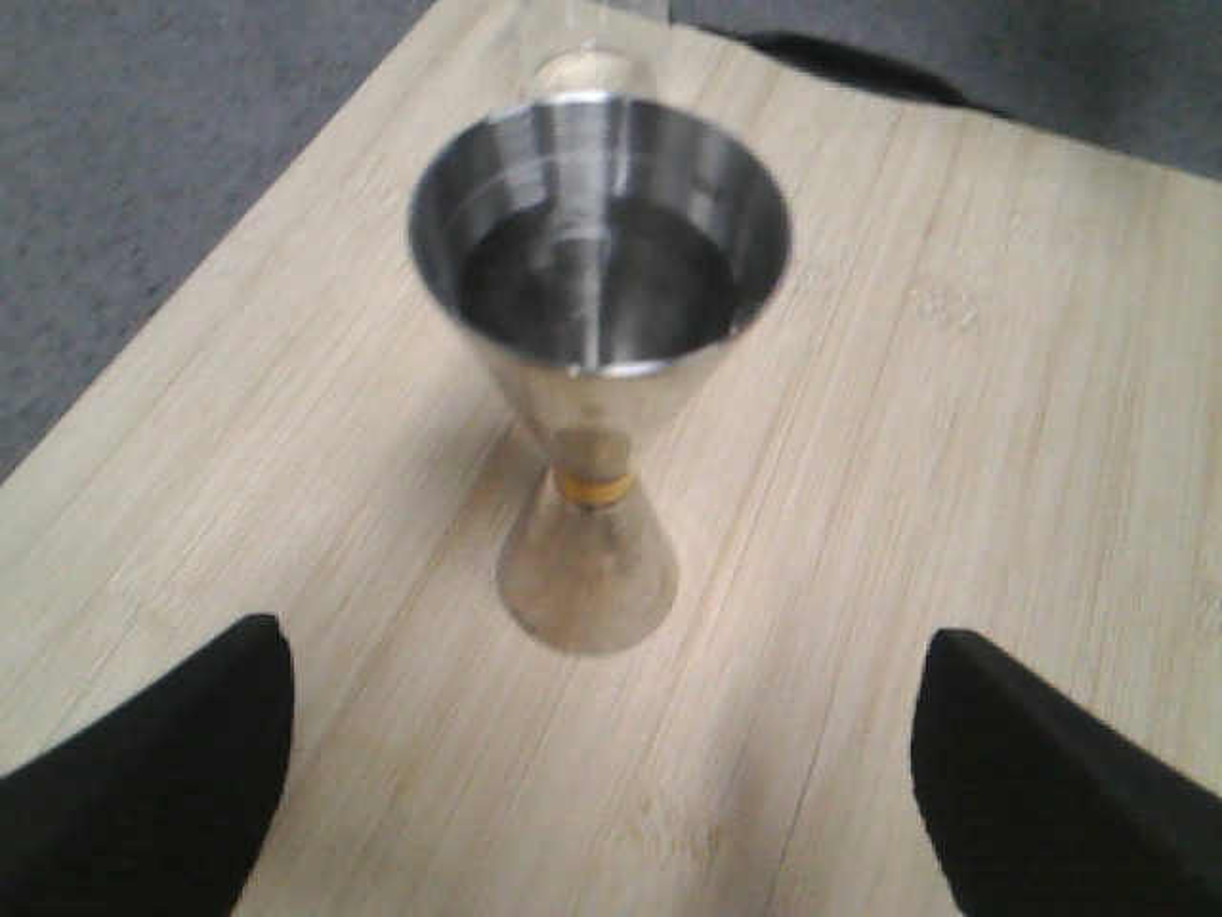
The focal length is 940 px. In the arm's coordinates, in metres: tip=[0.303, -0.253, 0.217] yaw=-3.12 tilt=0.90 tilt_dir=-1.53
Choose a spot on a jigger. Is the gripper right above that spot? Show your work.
Jigger: pixel (600, 237)
Where the gripper would land: (602, 803)
Offset right in the image ≈ -0.003 m
Offset up in the image ≈ 0.064 m
Image right, in the arm's axes = (cos(yaw), sin(yaw)) = (cos(-3.12), sin(-3.12)) = (-1.000, -0.022)
Image up, in the arm's axes = (-sin(yaw), cos(yaw)) = (0.022, -1.000)
Move = offset right × image right + offset up × image up = -0.003 × (-1.000, -0.022) + 0.064 × (0.022, -1.000) = (0.004, -0.064) m
New position = tip + move = (0.303, -0.253) + (0.004, -0.064) = (0.307, -0.317) m
Length of the move = √(0.004² + (-0.064)²) = 0.064 m
Lined up (within 0.02 m)? 0.064 ≥ 0.02, so no
